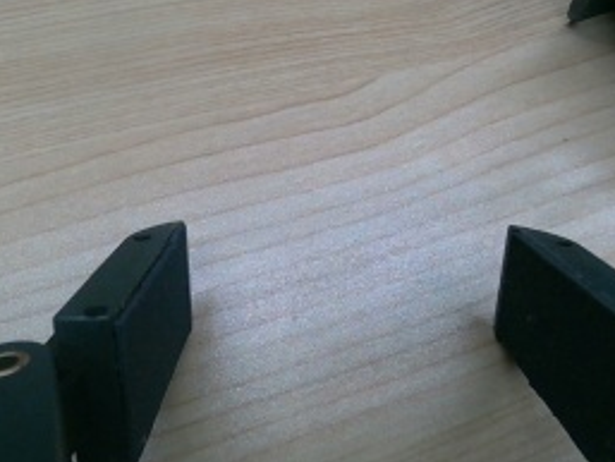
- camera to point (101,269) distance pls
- Roughly 3.0 inches
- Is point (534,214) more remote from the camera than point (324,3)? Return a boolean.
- False
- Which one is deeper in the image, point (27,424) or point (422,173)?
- Point (422,173)
